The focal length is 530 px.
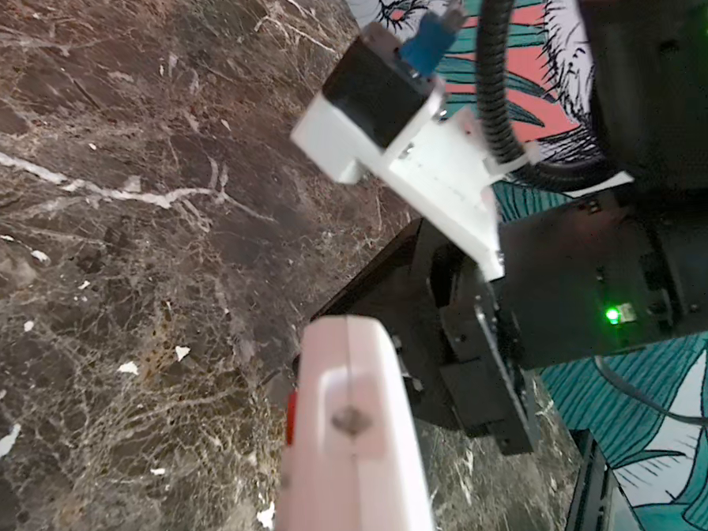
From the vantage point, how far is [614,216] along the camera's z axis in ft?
0.630

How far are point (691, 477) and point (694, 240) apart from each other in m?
0.595

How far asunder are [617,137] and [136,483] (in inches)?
7.94

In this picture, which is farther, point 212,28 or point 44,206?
point 212,28

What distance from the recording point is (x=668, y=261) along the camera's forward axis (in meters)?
0.178

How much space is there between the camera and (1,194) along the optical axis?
0.207m

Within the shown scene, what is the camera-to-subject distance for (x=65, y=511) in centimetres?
17.8

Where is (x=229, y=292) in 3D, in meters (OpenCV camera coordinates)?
(-0.068, 0.013, 0.285)

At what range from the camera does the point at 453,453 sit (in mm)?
395

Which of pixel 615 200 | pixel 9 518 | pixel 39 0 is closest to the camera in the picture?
pixel 9 518

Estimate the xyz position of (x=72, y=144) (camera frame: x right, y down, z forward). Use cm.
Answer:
(-13.2, -5.3, 24.5)

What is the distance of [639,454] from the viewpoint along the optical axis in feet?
2.175

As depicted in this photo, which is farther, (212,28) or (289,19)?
(289,19)

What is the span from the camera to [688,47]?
0.443 ft

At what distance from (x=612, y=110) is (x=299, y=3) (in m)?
0.470

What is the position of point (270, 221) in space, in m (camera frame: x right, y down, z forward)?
(-0.055, -0.027, 0.342)

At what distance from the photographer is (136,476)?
20.2 cm

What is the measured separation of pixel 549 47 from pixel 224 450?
1.985 ft

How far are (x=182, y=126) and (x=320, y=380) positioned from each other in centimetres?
27.7

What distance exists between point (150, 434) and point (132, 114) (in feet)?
0.531

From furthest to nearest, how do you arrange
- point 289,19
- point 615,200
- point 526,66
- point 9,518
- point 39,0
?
point 526,66 → point 289,19 → point 39,0 → point 615,200 → point 9,518

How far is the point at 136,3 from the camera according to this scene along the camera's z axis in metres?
0.330

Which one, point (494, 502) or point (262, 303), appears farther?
point (494, 502)
